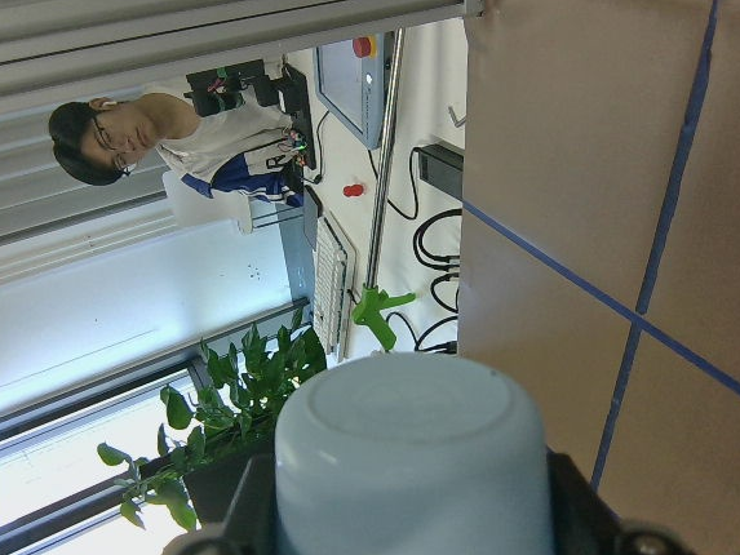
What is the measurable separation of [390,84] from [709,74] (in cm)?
45.8

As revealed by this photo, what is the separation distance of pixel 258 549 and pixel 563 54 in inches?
17.83

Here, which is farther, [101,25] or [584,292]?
[584,292]

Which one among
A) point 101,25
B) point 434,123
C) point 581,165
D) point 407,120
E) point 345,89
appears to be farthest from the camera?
point 345,89

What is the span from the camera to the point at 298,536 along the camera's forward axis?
115 mm

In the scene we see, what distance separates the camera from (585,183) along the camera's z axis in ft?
1.63

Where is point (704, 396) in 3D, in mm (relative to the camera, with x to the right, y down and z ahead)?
(258, 92, 466)

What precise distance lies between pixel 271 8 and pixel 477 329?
0.45 metres

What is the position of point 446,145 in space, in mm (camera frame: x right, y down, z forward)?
(99, -173, 783)

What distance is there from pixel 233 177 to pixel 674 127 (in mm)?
1257

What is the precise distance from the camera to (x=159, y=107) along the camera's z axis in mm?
1414

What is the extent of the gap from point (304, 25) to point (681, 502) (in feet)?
1.67

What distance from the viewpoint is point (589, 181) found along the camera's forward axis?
19.39 inches

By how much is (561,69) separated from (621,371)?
26.7cm

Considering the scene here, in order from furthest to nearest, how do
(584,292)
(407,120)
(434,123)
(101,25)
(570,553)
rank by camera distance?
(407,120), (434,123), (584,292), (101,25), (570,553)

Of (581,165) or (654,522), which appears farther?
(654,522)

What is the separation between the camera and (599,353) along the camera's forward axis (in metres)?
0.56

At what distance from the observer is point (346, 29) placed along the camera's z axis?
1.520 ft

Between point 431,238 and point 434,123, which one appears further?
point 431,238

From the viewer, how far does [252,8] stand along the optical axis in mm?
421

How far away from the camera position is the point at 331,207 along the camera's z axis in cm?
122.6

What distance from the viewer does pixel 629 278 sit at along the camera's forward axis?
49.2 cm

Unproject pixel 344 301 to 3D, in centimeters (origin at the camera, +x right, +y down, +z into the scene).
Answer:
(-5.6, 5.2, 130.5)
